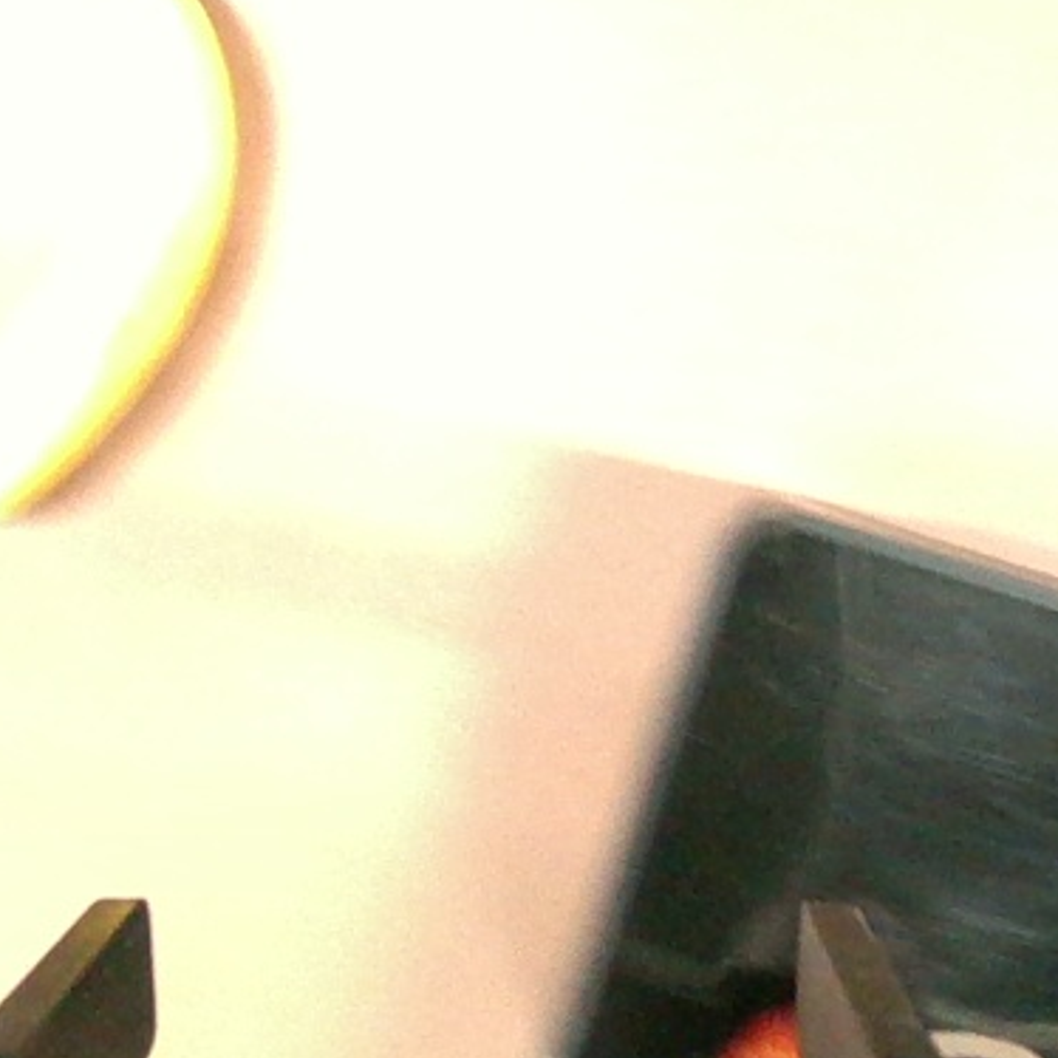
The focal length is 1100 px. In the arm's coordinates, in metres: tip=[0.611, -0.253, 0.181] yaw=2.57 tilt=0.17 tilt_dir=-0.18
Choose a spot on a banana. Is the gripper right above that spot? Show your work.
Banana: pixel (86, 343)
Spot straight below the gripper: (605, 653)
Error right in the picture ~ -0.158 m
Error up in the picture ~ 0.100 m
Picture right, in the arm's axes = (cos(yaw), sin(yaw)) = (cos(2.57), sin(2.57)) = (-0.841, 0.541)
Picture up, in the arm's axes = (-sin(yaw), cos(yaw)) = (-0.541, -0.841)
Move = error right * picture right + error up * picture up = -0.158 * (-0.841, 0.541) + 0.100 * (-0.541, -0.841) = (0.079, -0.170) m
Target = tip + move = (0.611, -0.253) + (0.079, -0.170) = (0.690, -0.423) m
Length of the move = sqrt(0.079**2 + (-0.170)**2) = 0.187 m
Lined up (within 0.02 m)? 0.187 >= 0.02, so no
